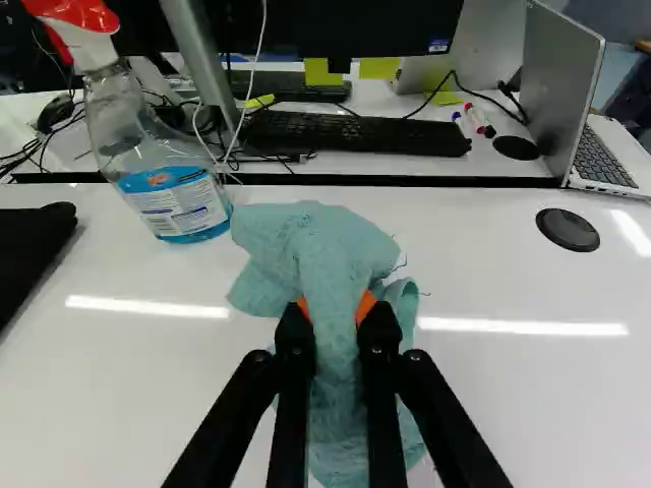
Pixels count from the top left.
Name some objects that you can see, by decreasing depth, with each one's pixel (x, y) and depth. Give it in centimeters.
- black keyboard: [286, 86], 64.6 cm
- yellow sticky note: [441, 99], 62.3 cm
- yellow sticky note: [267, 100], 59.1 cm
- black round cable grommet: [512, 146], 49.9 cm
- yellow sticky note: [381, 67], 47.9 cm
- yellow sticky note: [316, 69], 47.5 cm
- black keyboard: [270, 131], 47.4 cm
- black keyboard: [593, 161], 45.2 cm
- black monitor: [332, 28], 39.9 cm
- silver laptop: [564, 58], 35.8 cm
- spray bottle: [163, 173], 27.2 cm

